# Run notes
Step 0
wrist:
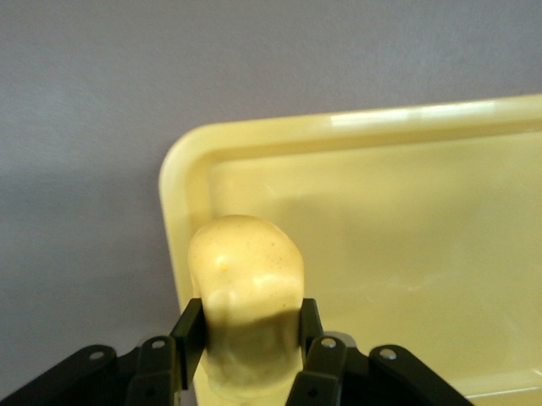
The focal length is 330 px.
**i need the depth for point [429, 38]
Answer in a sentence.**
Point [429, 38] sits about 0.199 m away.

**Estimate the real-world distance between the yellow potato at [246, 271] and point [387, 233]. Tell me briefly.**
Straight line: 0.124 m.

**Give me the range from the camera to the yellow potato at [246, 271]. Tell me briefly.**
Around 0.135 m.

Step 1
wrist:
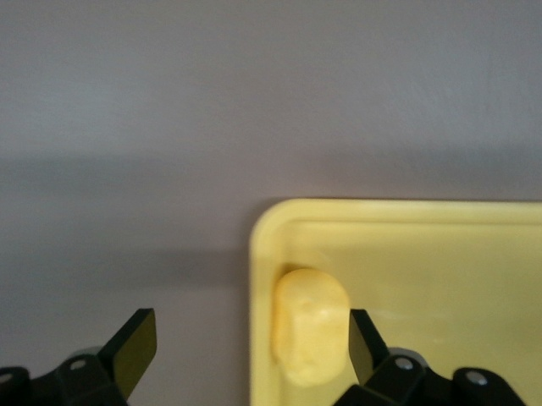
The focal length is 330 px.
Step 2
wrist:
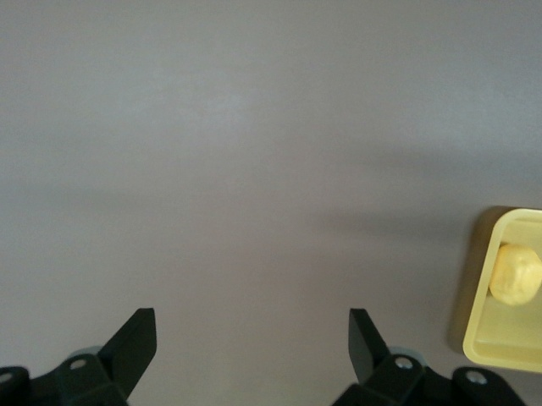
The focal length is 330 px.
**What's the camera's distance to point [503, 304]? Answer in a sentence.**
That's 0.508 m.

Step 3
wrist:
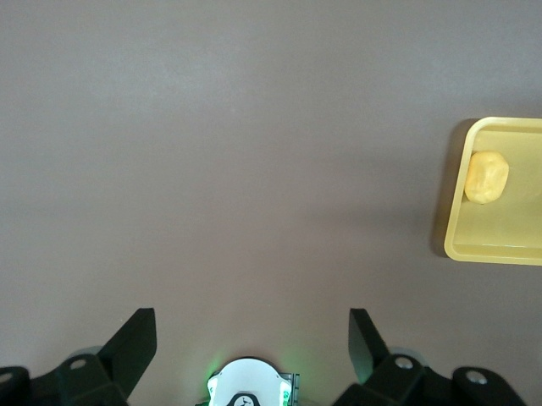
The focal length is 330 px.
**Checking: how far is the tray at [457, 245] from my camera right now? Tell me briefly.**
Roughly 0.611 m.

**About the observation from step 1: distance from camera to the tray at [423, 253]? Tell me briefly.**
0.259 m, roughly.

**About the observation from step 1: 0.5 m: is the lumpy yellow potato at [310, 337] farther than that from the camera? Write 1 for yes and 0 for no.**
0

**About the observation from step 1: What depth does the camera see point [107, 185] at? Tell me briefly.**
About 0.259 m from the camera.

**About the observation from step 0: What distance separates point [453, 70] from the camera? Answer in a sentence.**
I'd estimate 0.203 m.

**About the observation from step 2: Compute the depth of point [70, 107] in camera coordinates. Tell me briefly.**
0.516 m from the camera.

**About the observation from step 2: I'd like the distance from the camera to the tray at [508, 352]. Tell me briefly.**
0.522 m, roughly.

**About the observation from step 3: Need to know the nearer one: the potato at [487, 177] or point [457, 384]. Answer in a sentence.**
Point [457, 384] is closer.

